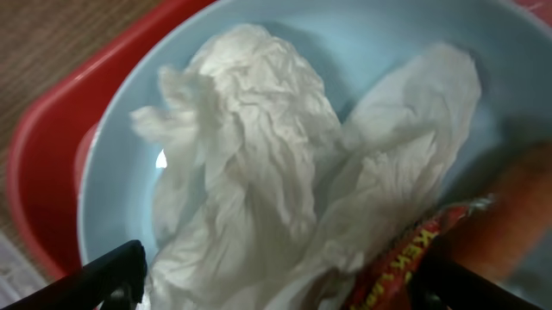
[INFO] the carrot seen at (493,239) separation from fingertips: 73 millimeters
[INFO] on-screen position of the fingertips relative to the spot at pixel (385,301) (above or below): above
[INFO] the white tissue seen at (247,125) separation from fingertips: 45 millimeters
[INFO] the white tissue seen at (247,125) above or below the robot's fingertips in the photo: above
